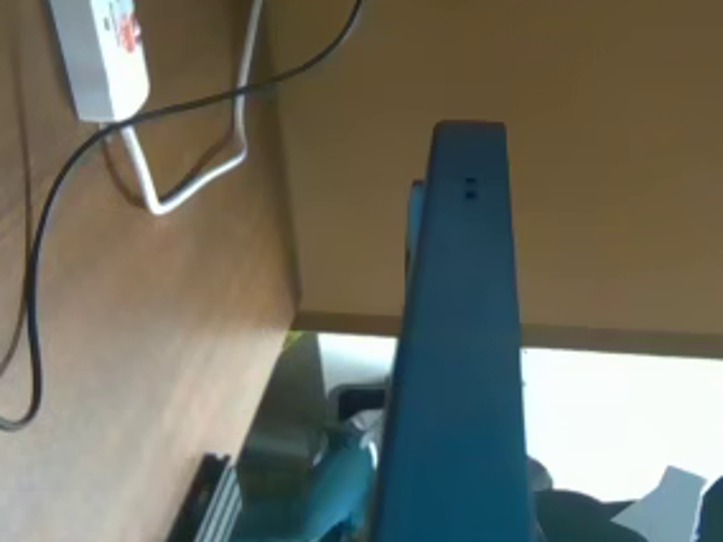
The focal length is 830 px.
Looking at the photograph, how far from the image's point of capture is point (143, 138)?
2.017 feet

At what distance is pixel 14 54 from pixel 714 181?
70.0cm

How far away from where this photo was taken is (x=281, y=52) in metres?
0.910

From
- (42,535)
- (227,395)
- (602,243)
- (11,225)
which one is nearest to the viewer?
(11,225)

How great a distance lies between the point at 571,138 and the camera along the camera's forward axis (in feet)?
2.883

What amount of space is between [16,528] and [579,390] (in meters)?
2.619

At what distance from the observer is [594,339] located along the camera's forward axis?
0.999 m

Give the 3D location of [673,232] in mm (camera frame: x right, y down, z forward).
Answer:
(357, -43, 909)

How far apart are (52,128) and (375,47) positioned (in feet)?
1.493

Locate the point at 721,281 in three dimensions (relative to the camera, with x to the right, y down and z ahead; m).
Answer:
(0.423, 0.012, 0.926)

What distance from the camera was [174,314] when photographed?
0.679 metres

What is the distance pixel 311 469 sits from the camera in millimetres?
2625

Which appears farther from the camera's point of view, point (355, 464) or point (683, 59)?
point (355, 464)

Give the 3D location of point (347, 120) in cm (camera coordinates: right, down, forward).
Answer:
(-1.3, -16.8, 93.2)

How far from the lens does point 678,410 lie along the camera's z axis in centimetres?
285.4

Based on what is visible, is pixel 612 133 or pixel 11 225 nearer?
pixel 11 225

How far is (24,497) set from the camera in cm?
48.2

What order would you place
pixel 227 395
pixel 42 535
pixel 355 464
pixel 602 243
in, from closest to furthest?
1. pixel 42 535
2. pixel 227 395
3. pixel 602 243
4. pixel 355 464

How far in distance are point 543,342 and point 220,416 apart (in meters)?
0.427

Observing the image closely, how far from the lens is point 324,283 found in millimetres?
1052

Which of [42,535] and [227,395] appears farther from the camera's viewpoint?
[227,395]

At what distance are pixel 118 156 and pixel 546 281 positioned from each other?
560 mm

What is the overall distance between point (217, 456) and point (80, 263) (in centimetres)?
30.3
